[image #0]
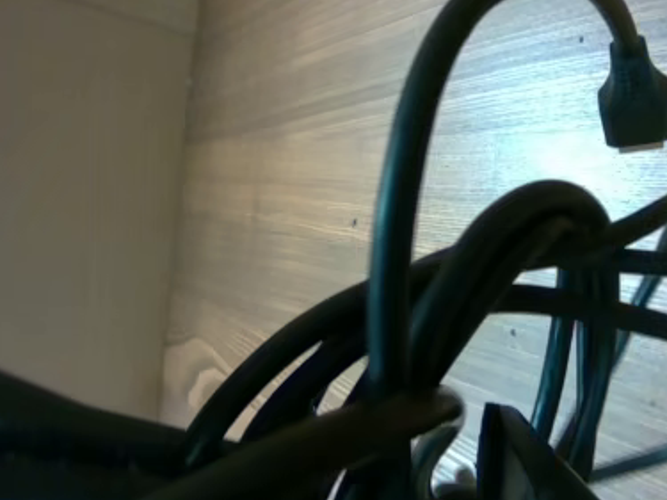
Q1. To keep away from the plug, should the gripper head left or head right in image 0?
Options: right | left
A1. left

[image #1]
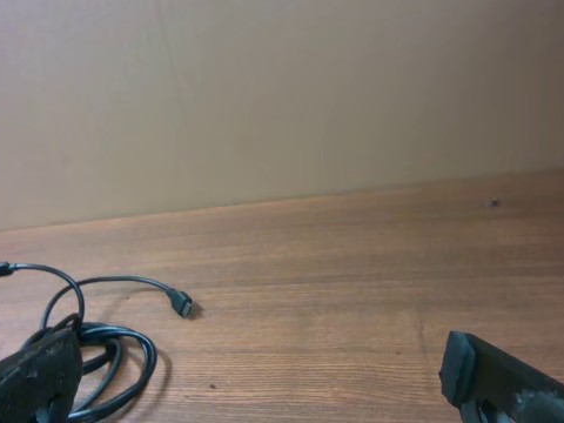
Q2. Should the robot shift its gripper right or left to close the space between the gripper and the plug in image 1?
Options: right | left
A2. left

